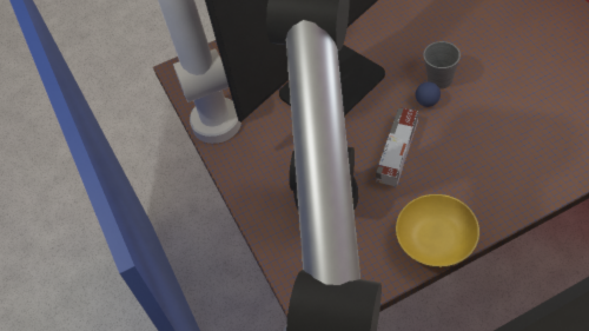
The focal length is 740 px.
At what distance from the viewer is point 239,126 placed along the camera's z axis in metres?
1.692

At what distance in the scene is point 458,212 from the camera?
149.1 centimetres

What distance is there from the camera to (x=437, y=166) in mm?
1581

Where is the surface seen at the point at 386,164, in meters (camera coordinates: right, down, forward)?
(0.196, -0.002, 1.554)

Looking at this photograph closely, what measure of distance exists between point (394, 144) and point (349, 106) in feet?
0.540

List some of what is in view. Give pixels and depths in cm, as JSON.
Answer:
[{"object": "box", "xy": [397, 146], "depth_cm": 157.7}, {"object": "cup", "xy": [441, 58], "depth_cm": 170.1}, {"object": "bowl", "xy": [437, 230], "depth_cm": 149.0}, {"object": "ball", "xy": [428, 94], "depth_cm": 163.1}]

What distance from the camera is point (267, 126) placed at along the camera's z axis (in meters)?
1.693

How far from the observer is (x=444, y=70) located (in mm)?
1629

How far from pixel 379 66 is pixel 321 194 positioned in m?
0.779

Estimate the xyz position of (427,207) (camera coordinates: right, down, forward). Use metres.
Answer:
(0.272, 0.087, 1.509)

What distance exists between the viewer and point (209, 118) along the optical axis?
64.59 inches

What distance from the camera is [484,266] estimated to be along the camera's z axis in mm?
2124

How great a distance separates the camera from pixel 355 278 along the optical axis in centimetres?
101.0
